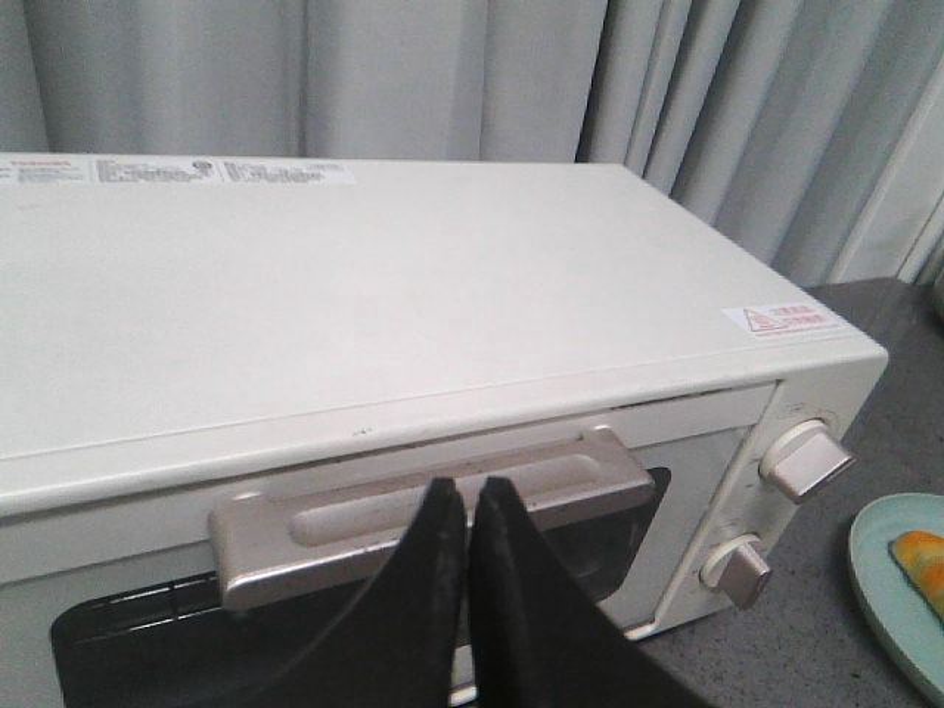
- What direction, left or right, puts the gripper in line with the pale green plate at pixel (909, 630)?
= right
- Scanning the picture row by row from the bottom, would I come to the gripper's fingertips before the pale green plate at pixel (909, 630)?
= nope
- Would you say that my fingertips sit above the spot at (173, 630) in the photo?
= yep
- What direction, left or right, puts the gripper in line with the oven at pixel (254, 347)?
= left
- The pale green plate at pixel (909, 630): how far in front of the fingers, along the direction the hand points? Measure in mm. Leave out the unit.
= 237
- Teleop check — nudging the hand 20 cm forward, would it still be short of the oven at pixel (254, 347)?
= nope
